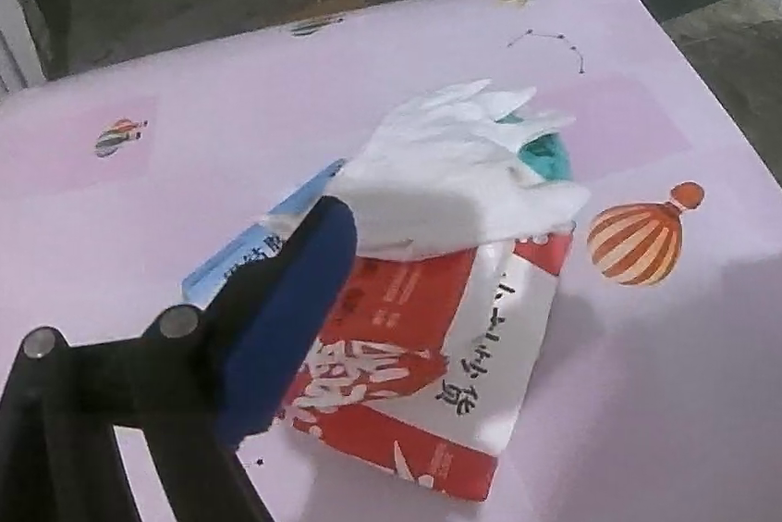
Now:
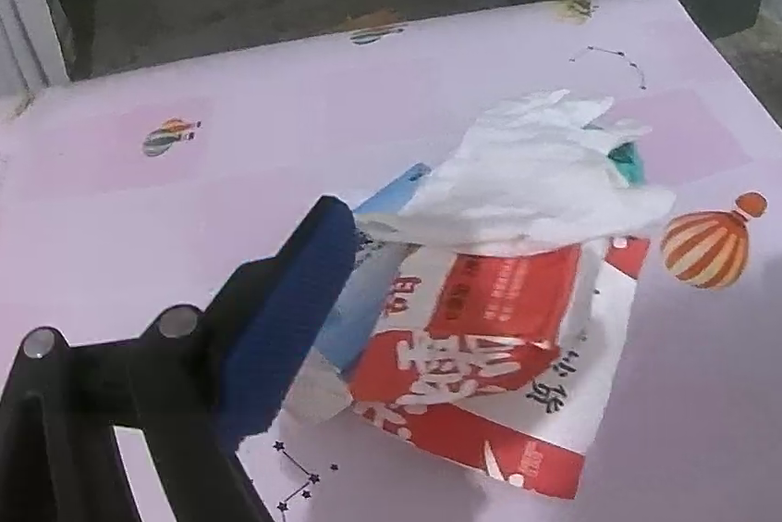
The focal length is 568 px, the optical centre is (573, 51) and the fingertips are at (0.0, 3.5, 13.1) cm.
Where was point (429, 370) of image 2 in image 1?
[320, 374]
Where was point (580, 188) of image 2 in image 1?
[480, 189]
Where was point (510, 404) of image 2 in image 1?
[418, 406]
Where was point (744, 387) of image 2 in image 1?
[670, 389]
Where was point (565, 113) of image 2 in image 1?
[480, 106]
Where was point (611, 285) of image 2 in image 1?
[529, 283]
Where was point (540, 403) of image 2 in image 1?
[450, 405]
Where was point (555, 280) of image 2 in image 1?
[444, 286]
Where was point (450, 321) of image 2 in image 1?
[340, 326]
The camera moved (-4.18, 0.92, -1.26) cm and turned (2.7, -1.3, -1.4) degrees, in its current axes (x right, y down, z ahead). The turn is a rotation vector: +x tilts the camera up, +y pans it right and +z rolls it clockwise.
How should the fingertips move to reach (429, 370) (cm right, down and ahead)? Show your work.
Same point in image 1: (320, 374)
Lens distortion: too large to triangulate
Estimated depth ≈ 18.5 cm
Right of the camera ≈ -5.5 cm
Down from the camera ≈ 12.1 cm
Offset = (right, down, depth) - fingertips = (-5.5, 12.1, 18.5) - (0.0, 3.5, 13.1) = (-5.5, 8.6, 5.4) cm
Between the fingers? no
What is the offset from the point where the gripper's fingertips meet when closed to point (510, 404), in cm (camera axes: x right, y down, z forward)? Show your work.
Same point in image 1: (418, 406)
Lens distortion: too large to triangulate
Estimated depth ≈ 22.9 cm
Right of the camera ≈ -3.0 cm
Down from the camera ≈ 16.6 cm
Offset = (right, down, depth) - fingertips = (-3.0, 16.6, 22.9) - (0.0, 3.5, 13.1) = (-3.0, 13.1, 9.8) cm
Between the fingers? no
